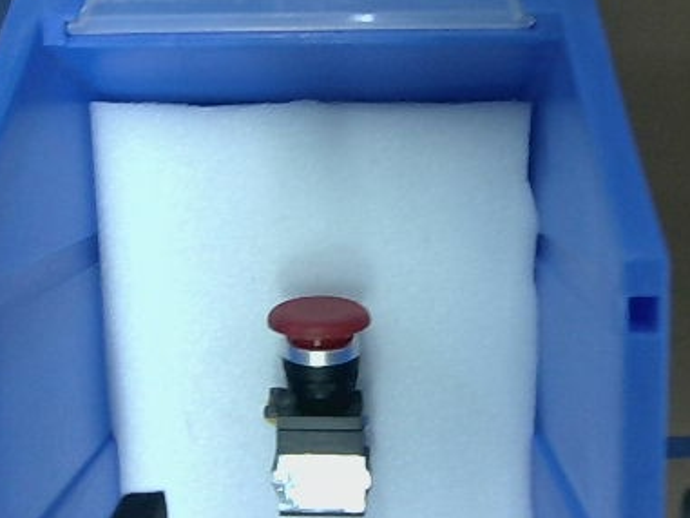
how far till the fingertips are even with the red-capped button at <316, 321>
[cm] 13.9 cm.
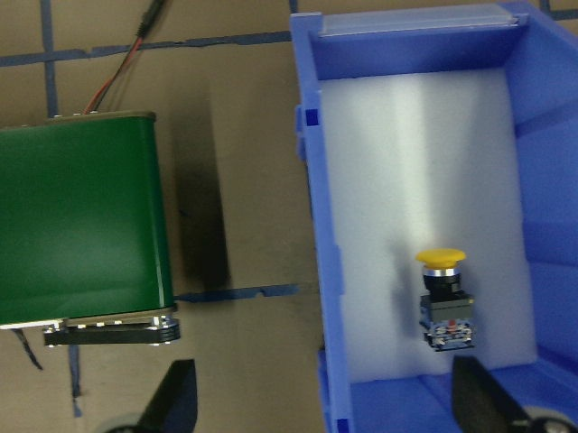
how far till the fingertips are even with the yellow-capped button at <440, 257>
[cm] 17.3 cm.
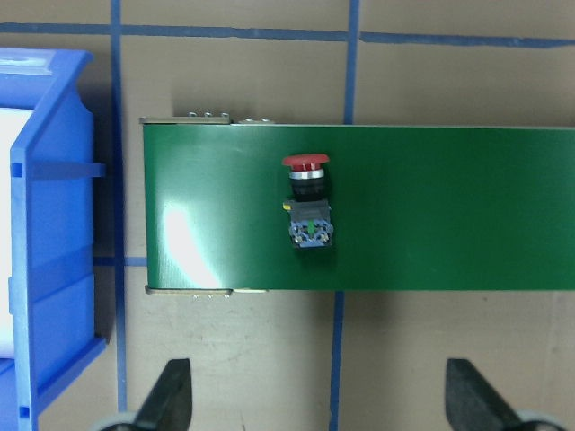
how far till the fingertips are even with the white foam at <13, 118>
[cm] 25.4 cm.
